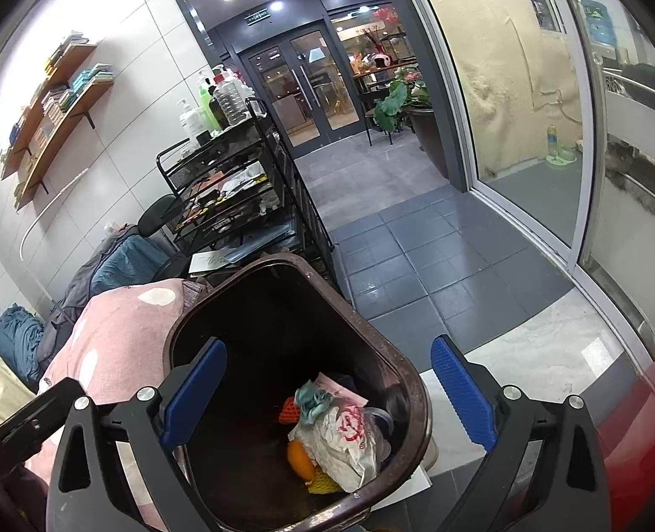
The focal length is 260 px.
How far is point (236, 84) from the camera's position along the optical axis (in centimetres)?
63.0

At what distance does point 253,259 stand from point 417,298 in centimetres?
65.3

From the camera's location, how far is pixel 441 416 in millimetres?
599

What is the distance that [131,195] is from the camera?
1.127m

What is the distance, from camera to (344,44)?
294.2 cm

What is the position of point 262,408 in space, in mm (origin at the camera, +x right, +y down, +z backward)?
(-112, 245, -394)

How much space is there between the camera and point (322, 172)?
9.639ft

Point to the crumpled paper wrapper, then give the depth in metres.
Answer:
[345, 444], 0.290 metres

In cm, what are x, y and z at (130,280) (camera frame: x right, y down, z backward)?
(-89.6, 6.5, -94.8)

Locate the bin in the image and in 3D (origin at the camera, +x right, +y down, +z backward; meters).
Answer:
(413,401), at (0.054, 0.085, -0.143)

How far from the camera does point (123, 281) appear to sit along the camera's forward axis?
90.1 cm

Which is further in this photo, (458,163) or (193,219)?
(458,163)

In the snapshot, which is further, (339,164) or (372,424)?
(339,164)

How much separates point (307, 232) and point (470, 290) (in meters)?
0.660

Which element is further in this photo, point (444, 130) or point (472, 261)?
point (444, 130)

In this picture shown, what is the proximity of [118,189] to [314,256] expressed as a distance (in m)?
1.216

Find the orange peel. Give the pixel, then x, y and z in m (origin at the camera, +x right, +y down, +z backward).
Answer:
(300, 458), at (-0.041, 0.290, -0.318)

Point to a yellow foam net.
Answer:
(322,487)

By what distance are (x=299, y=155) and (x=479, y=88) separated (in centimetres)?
343.0

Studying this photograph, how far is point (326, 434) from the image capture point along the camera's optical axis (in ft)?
1.047

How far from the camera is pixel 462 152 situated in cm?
121.9
